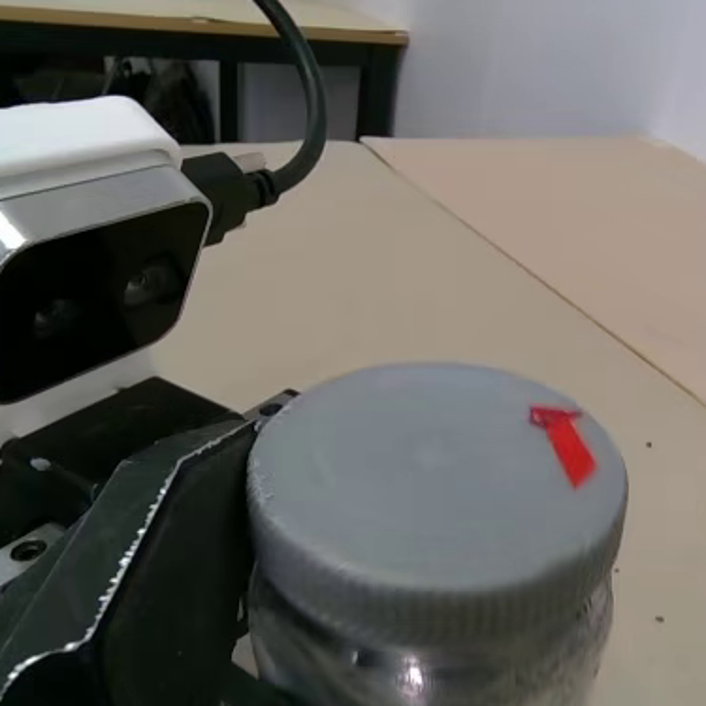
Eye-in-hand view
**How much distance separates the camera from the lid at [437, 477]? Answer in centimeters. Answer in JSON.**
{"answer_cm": 8.6}

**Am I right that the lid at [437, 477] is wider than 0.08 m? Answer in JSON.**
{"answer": false}

